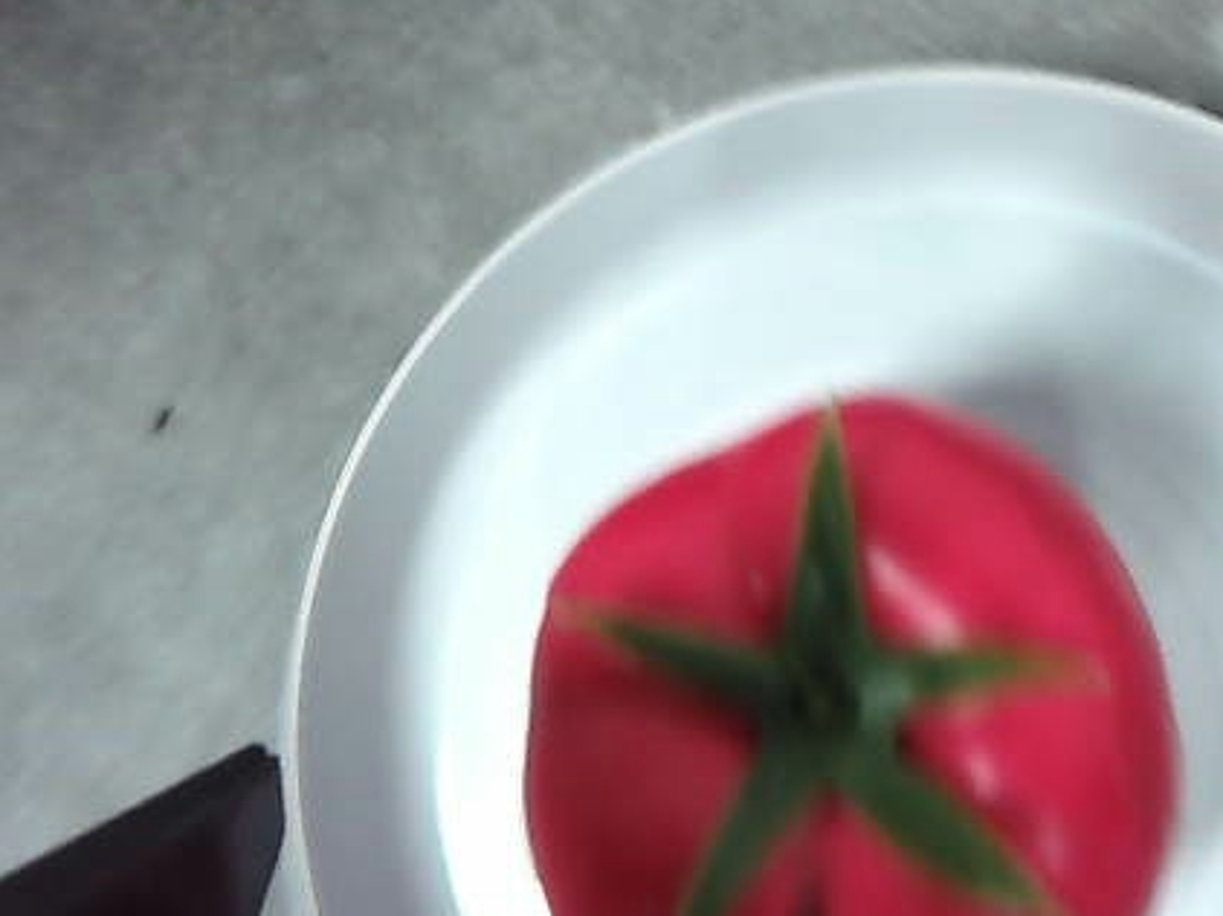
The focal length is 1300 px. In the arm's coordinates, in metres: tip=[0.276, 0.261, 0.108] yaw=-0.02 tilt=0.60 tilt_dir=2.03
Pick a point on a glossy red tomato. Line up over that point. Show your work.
Glossy red tomato: at (850, 743)
Spot straight below the gripper: (803, 777)
Offset right in the image ≈ 0.004 m
Offset up in the image ≈ 0.004 m
Image right, in the arm's axes = (cos(yaw), sin(yaw)) = (cos(-0.02), sin(-0.02)) = (1.000, -0.020)
Image up, in the arm's axes = (-sin(yaw), cos(yaw)) = (0.020, 1.000)
Move = offset right · image right + offset up · image up = 0.004 · (1.000, -0.020) + 0.004 · (0.020, 1.000) = (0.004, 0.004) m
New position = tip + move = (0.276, 0.261) + (0.004, 0.004) = (0.280, 0.265) m
Length of the move = √(0.004² + 0.004²) = 0.006 m
Lined up before moving (within 0.02 m)? 0.006 < 0.02, so yes
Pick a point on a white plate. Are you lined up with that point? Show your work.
White plate: at (537, 360)
Spot straight below the gripper: (803, 777)
Offset right in the image ≈ -0.057 m
Offset up in the image ≈ 0.059 m
Image right, in the arm's axes = (cos(yaw), sin(yaw)) = (cos(-0.02), sin(-0.02)) = (1.000, -0.020)
Image up, in the arm's axes = (-sin(yaw), cos(yaw)) = (0.020, 1.000)
Move = offset right · image right + offset up · image up = -0.057 · (1.000, -0.020) + 0.059 · (0.020, 1.000) = (-0.056, 0.060) m
New position = tip + move = (0.276, 0.261) + (-0.056, 0.060) = (0.220, 0.321) m
Length of the move = √((-0.056)² + 0.060²) = 0.082 m
Lined up (within 0.02 m)? 0.082 ≥ 0.02, so no
